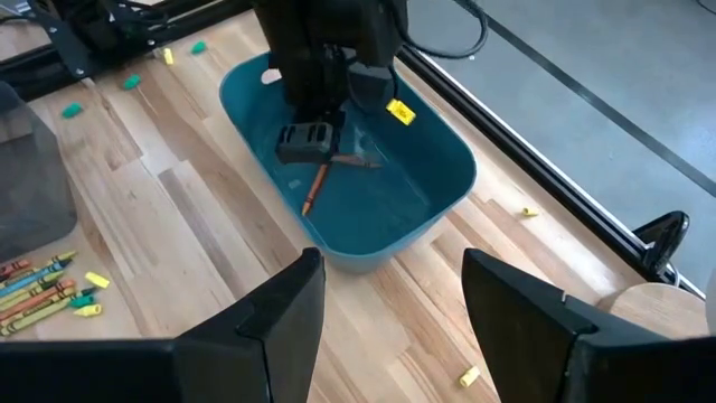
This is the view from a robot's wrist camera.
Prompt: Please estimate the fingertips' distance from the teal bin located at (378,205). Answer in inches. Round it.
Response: 14 in.

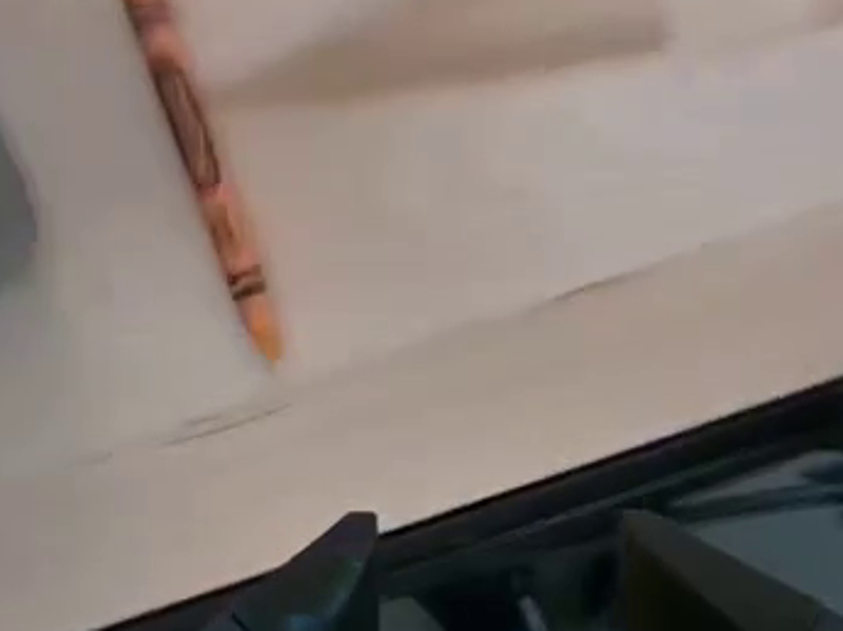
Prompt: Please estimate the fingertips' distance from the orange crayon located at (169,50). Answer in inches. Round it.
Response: 6 in.

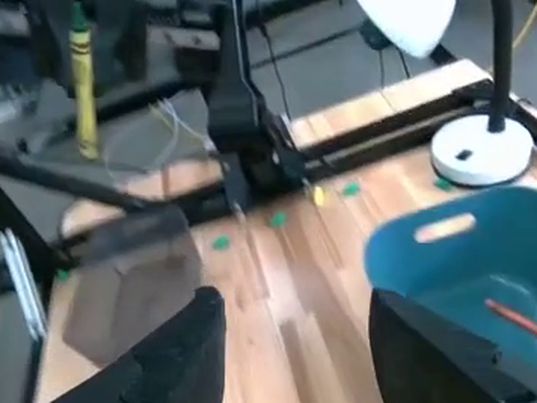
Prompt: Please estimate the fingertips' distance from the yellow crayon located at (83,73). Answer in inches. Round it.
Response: 9 in.

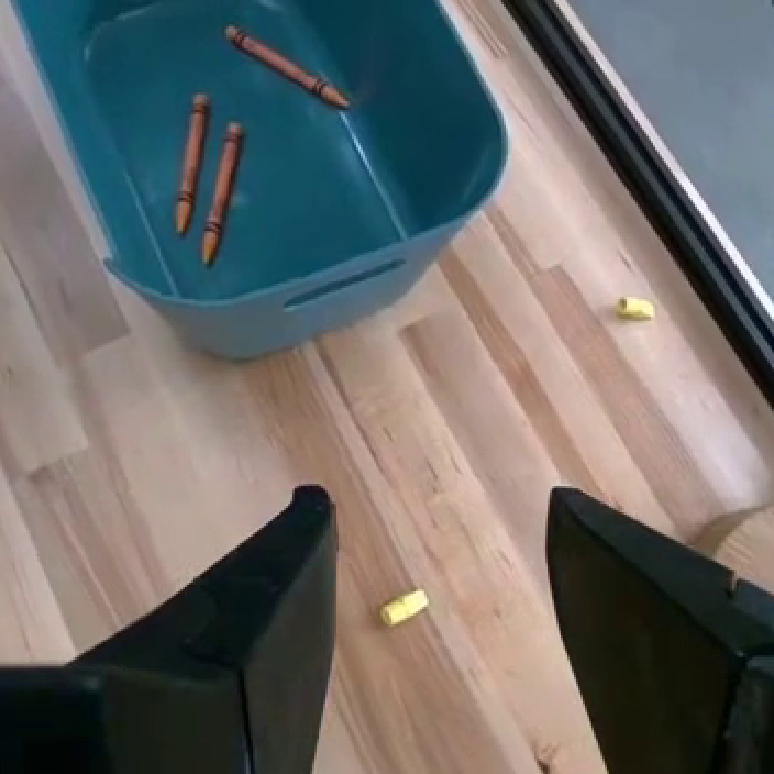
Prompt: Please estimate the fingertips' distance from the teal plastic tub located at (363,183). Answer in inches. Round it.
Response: 14 in.

